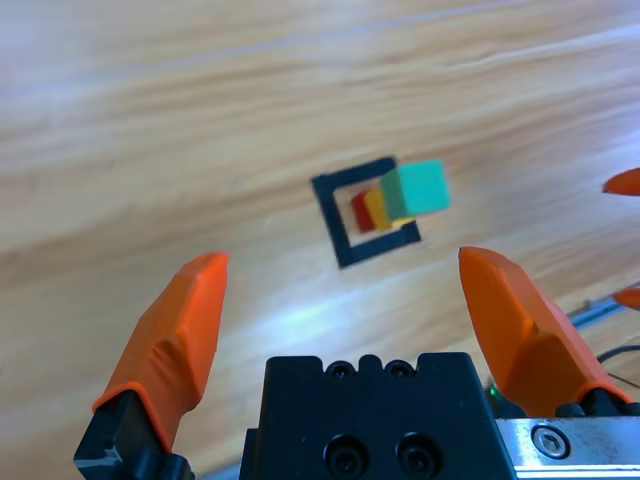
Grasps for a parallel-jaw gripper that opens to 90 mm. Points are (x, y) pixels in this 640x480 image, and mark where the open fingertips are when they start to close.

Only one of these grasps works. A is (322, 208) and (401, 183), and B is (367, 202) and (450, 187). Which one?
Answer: B

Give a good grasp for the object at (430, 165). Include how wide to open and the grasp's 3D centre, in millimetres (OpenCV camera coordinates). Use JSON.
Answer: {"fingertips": [[398, 164], [417, 225]], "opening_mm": 60, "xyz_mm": [84, -45, 370]}

